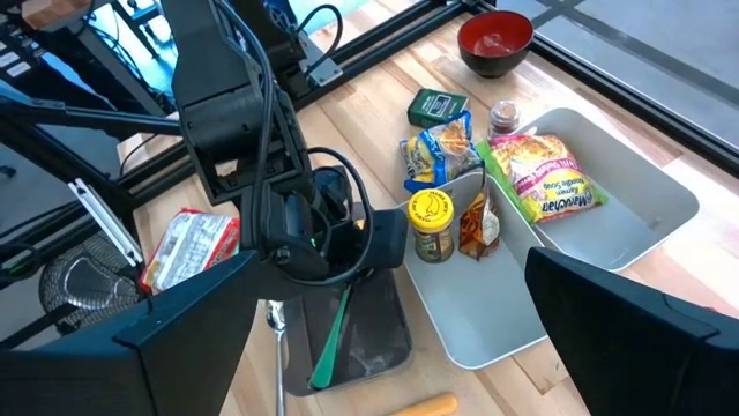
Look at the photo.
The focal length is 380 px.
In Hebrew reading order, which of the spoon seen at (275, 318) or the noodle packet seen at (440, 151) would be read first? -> the noodle packet
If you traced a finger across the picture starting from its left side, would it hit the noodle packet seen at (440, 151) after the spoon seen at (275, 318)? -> yes
